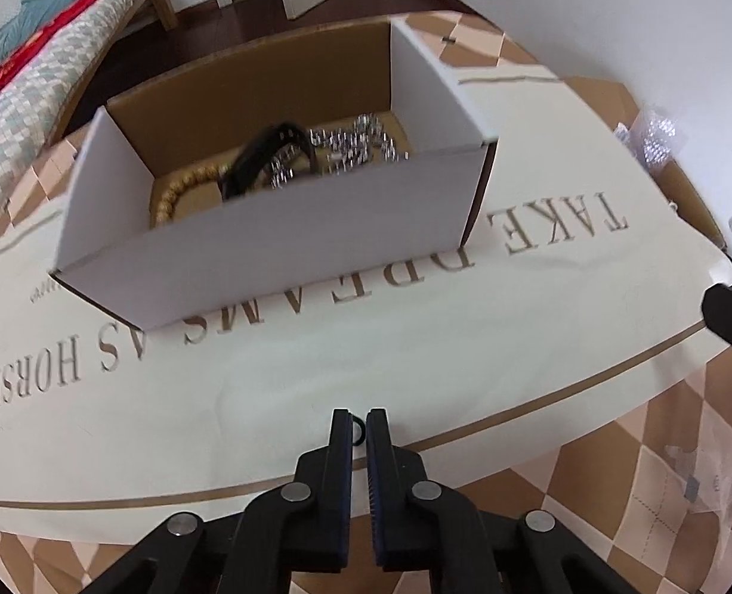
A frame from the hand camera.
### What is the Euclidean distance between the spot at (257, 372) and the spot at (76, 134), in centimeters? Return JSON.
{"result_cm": 34.3}

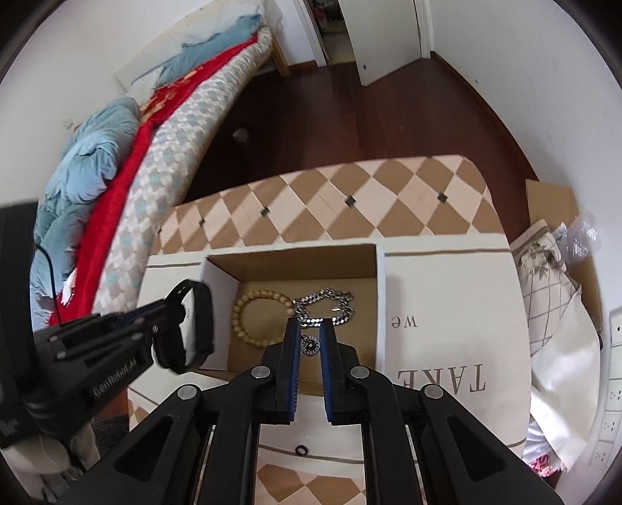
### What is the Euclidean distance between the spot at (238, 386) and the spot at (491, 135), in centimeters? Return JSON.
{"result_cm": 132.7}

